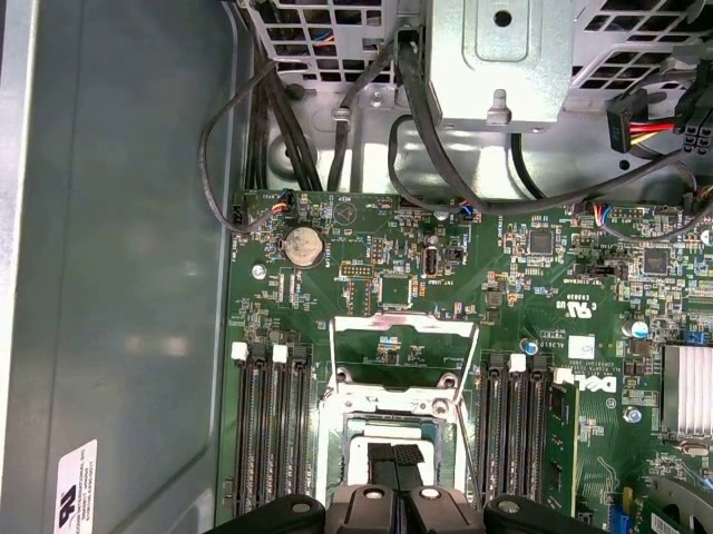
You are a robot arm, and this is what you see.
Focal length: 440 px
* **more remote of the spot at pixel x=343, y=122 and the spot at pixel x=132, y=91:** The spot at pixel x=343, y=122.
* **depth of the spot at pixel x=224, y=415:** 23.1 centimeters.
* **front-most of the spot at pixel x=308, y=256, the spot at pixel x=511, y=25:** The spot at pixel x=511, y=25.
* **direct distance the spot at pixel x=576, y=154–the spot at pixel x=224, y=415:** 23.8 centimeters.
* **far object the spot at pixel x=576, y=154 vs the spot at pixel x=690, y=57:** The spot at pixel x=576, y=154.
